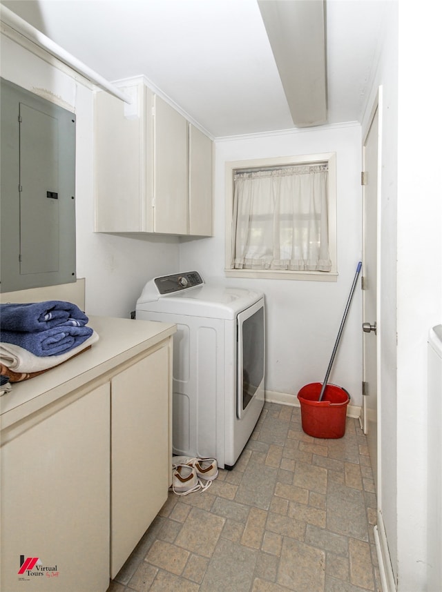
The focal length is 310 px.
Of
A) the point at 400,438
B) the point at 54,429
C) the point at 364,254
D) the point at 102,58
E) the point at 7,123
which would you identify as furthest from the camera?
the point at 364,254

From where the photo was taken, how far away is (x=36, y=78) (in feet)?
4.88

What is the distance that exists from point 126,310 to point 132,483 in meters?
1.21

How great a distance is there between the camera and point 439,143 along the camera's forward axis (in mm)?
1027

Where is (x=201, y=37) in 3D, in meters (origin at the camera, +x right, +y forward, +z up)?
(-0.09, 1.47, 1.23)

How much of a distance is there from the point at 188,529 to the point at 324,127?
2.81 meters

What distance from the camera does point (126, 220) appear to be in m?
1.84

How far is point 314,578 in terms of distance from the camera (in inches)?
49.9

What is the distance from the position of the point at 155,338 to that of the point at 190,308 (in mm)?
588

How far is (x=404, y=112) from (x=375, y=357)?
1.20 metres

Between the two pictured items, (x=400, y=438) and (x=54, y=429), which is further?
(x=400, y=438)

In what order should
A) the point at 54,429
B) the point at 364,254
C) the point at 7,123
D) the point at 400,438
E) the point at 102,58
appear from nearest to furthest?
the point at 54,429 < the point at 400,438 < the point at 7,123 < the point at 102,58 < the point at 364,254

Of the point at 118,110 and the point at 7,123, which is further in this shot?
the point at 118,110

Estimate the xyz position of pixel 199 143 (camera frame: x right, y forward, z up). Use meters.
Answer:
(-0.17, 2.49, 1.22)

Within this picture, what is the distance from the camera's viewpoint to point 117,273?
82.4 inches

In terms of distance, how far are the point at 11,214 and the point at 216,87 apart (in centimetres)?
141

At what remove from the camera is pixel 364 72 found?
5.71 feet

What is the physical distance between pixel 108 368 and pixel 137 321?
535 millimetres

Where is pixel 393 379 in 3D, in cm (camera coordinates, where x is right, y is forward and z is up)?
(65, 117, -31)

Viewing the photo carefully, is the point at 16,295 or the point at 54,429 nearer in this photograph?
the point at 54,429

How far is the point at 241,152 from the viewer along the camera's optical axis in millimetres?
2699

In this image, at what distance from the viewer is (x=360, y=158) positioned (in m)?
2.38

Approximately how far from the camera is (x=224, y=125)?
248 centimetres
